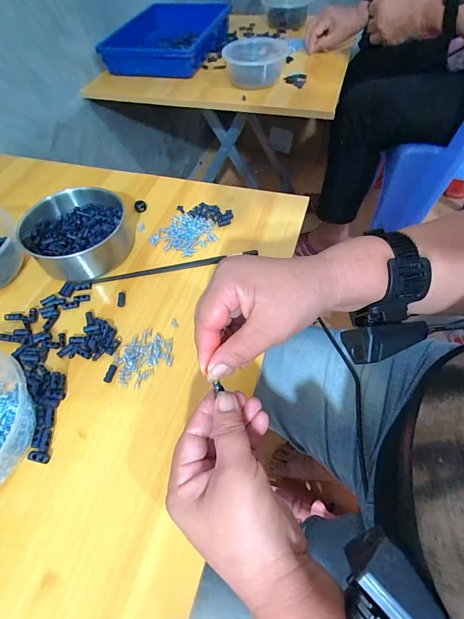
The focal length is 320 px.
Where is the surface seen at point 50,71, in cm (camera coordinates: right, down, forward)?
(-33.5, -43.8, 58.8)

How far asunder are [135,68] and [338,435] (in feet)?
2.605

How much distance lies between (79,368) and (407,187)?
0.712 m

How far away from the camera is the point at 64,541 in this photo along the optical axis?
0.253 metres

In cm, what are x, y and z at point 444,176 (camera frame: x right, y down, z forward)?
(41.8, -26.3, 62.9)

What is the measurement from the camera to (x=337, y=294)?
0.227 m

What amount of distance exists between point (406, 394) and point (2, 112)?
725mm

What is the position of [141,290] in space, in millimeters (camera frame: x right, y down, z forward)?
(-110, -23, 388)

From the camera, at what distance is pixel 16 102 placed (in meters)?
0.540

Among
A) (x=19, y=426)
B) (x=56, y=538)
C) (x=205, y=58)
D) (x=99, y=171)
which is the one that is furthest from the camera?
(x=205, y=58)

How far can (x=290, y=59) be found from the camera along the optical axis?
727 millimetres

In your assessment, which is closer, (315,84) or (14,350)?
(14,350)

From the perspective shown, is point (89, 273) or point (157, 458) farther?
point (89, 273)

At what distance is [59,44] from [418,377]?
2.697 ft

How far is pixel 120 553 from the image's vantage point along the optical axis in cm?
25.0

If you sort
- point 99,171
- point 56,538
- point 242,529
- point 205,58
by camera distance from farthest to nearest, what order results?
1. point 205,58
2. point 99,171
3. point 56,538
4. point 242,529

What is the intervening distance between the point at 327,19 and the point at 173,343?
0.818 meters

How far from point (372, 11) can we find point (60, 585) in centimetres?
87.6

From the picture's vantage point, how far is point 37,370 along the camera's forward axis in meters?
0.332

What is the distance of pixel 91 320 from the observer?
1.189 ft

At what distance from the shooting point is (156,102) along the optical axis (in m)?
0.667

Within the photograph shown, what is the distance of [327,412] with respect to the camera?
37.8 cm

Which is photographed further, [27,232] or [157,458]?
[27,232]
